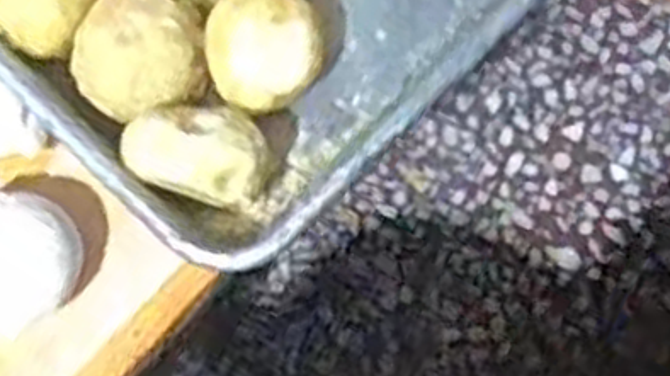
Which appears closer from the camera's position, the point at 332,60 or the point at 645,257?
the point at 332,60

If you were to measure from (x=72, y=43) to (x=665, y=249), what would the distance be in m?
0.425

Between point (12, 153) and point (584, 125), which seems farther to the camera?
point (584, 125)

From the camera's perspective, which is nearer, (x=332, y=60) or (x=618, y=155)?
(x=332, y=60)

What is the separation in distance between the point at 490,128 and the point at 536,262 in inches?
3.57

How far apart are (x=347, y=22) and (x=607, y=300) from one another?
317mm

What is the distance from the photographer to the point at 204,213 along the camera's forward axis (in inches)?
18.19

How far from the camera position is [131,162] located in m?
0.434

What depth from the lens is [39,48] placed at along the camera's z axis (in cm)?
45.9

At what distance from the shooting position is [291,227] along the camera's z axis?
16.68 inches

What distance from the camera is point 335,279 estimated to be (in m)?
0.729

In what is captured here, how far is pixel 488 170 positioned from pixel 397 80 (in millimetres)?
276

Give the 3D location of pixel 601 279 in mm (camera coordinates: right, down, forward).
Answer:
(163, 56, 733)

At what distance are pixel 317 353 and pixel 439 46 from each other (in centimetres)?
28.5

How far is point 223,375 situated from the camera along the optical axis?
2.345ft

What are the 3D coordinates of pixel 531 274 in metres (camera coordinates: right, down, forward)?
(0.121, 0.053, 0.734)

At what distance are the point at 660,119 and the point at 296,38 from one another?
1.243ft

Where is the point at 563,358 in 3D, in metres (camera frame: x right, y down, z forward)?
(0.138, 0.102, 0.722)

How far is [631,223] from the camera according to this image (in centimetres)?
74.2

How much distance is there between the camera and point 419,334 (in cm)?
72.6

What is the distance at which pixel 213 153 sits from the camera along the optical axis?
0.428m
